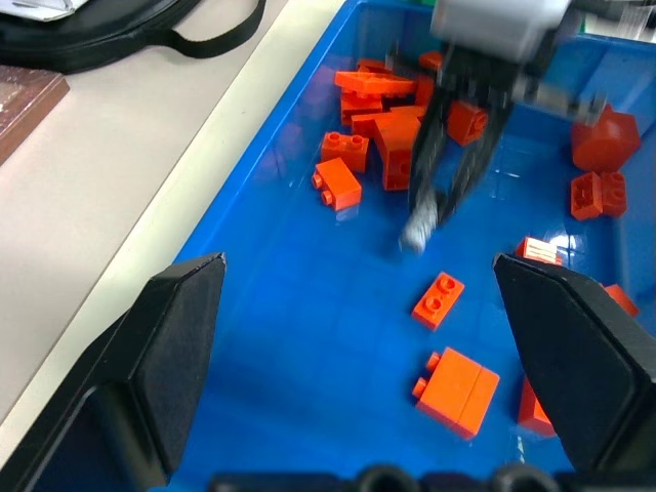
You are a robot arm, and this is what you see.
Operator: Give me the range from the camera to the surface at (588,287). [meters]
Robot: around 0.073 metres
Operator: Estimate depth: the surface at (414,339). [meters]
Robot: around 0.203 metres
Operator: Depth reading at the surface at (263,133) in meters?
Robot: around 0.209 metres
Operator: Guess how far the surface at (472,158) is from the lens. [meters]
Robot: around 0.208 metres
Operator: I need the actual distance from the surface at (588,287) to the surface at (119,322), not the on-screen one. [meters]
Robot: around 0.084 metres
